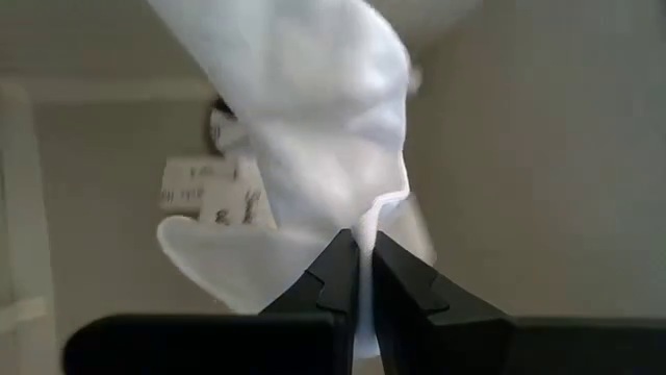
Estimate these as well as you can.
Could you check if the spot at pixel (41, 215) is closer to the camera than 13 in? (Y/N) Y
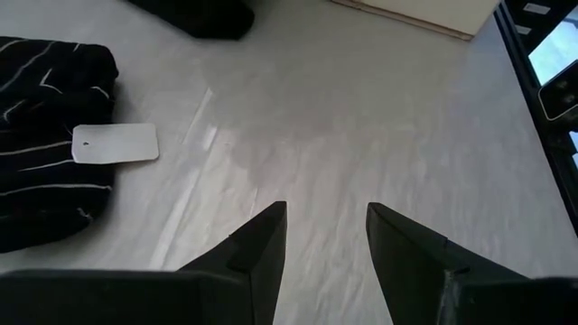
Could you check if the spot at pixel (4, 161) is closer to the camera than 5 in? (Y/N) N
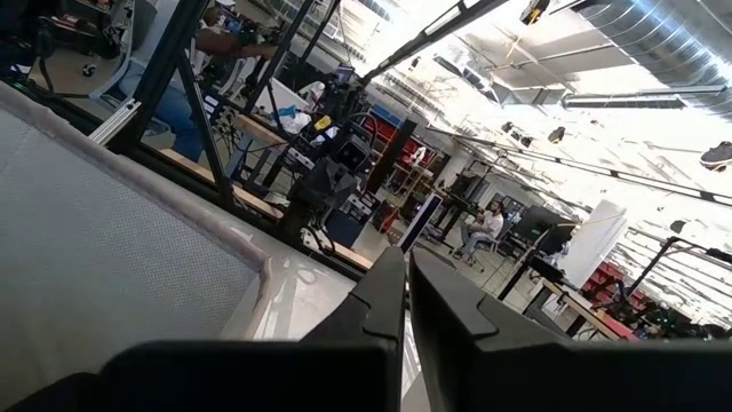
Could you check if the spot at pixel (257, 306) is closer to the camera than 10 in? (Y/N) Y
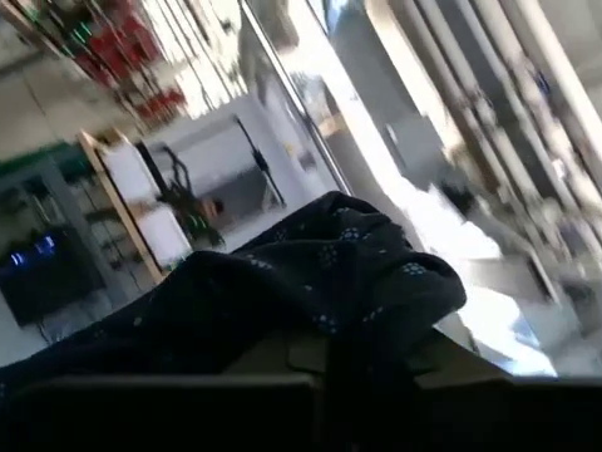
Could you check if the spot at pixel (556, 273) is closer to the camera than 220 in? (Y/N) Y
